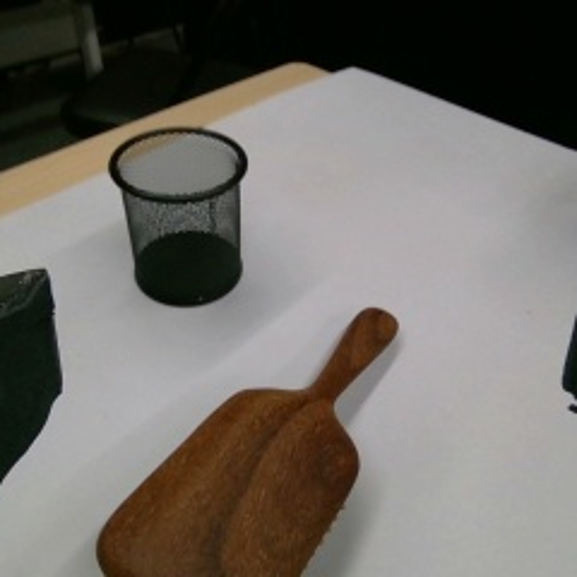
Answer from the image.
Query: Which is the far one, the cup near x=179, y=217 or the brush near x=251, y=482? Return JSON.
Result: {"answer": "cup"}
